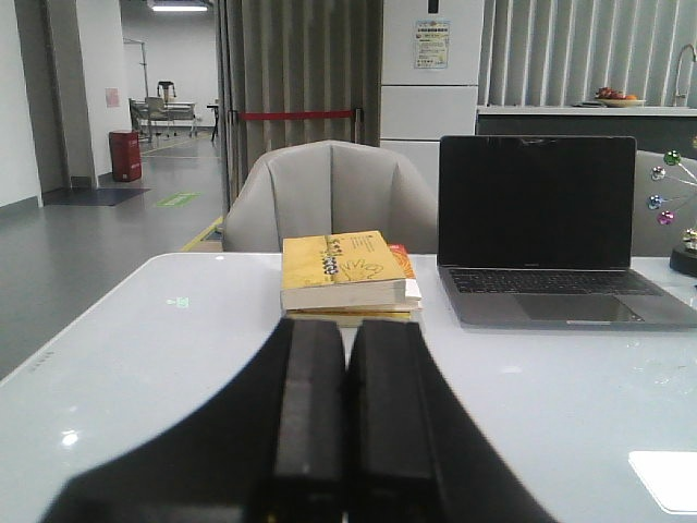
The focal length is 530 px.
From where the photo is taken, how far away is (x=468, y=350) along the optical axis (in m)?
0.588

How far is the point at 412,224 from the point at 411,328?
3.309ft

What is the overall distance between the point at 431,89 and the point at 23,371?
2811mm

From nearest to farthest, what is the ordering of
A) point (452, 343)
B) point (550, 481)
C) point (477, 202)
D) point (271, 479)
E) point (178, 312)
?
point (271, 479) < point (550, 481) < point (452, 343) < point (178, 312) < point (477, 202)

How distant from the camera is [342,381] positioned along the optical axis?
9.7 cm

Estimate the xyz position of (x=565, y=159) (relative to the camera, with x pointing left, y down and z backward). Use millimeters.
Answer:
(-326, -117, -810)

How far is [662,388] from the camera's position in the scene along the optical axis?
0.515 meters

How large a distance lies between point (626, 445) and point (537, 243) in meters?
0.428

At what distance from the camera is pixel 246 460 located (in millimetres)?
70

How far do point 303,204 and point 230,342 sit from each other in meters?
0.598

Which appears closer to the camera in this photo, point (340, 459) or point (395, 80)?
point (340, 459)

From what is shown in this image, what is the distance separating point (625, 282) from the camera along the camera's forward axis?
0.764 metres

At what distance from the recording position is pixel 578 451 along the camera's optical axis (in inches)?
16.86

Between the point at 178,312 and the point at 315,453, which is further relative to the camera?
the point at 178,312

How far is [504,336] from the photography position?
62.2cm

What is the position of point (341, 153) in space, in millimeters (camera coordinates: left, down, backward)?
(18, -190, -1205)

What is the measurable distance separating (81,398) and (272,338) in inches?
18.76

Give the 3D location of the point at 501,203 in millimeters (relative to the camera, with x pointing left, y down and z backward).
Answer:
(-233, -52, -819)

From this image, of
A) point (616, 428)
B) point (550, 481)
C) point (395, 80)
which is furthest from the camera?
point (395, 80)

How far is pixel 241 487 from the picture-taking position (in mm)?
64

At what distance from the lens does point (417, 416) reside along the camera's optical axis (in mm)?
84

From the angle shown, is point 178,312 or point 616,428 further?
point 178,312

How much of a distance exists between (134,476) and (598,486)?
41.5 centimetres
